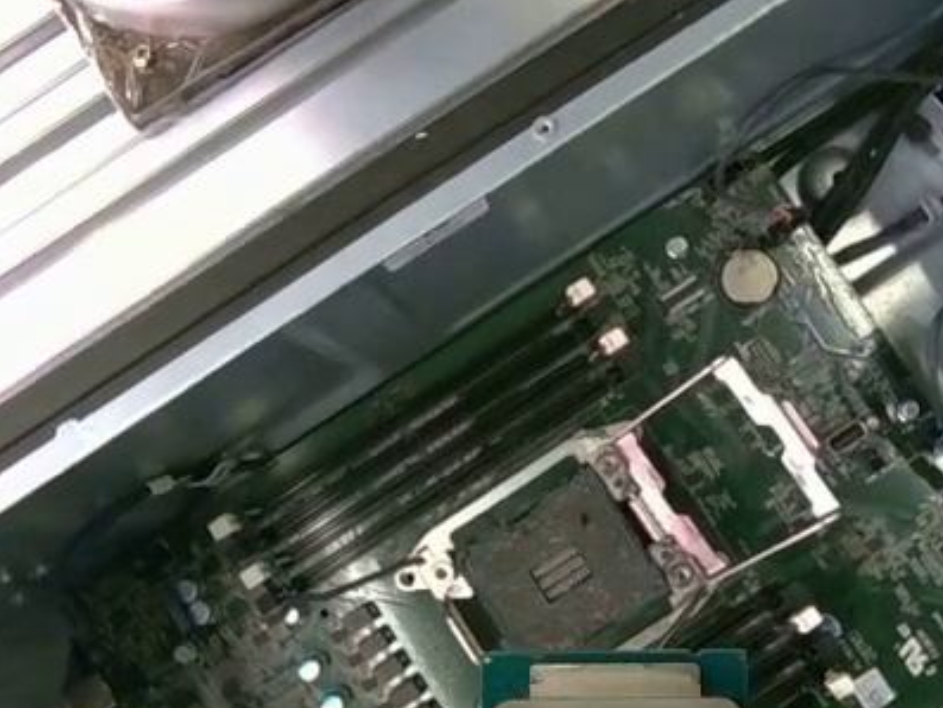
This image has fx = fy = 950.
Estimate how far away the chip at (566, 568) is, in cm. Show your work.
Physical span ≈ 6.7 cm
Opposite edges: (473, 632), (631, 526)
Apparent span = √((631 − 473)² + (632 − 526)²) = 190 px
Distance from the camera = focal length × physical span / apparent span = 950 × 6.7 / 190 = 33.5 cm
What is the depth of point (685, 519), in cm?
32.2
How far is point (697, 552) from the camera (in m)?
0.324
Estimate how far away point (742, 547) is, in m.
0.334
